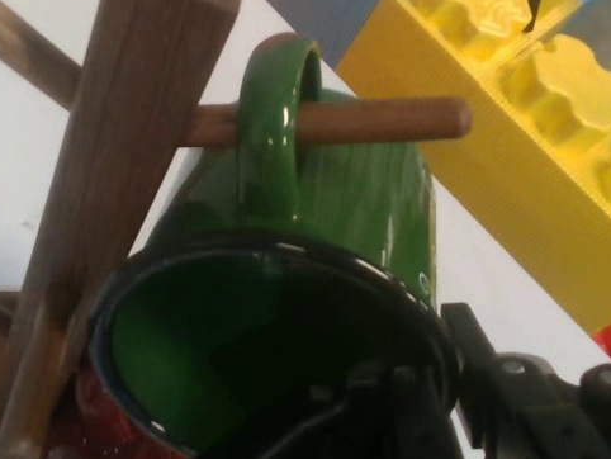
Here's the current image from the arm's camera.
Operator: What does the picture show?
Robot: A green mug with a dark rim hangs by its handle on a wooden peg, with a yellow object behind it and dark gripper parts at the lower right.
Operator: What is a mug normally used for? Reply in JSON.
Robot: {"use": "holding drinks"}
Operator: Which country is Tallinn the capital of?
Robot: Estonia
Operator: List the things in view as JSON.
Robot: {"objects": ["green mug", "wooden rack with pegs", "yellow object", "red object", "black gripper parts", "white surface"]}
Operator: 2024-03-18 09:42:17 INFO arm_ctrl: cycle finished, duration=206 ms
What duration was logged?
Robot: The logged duration was 206 ms.
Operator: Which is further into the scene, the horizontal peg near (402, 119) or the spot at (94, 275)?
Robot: the spot at (94, 275)
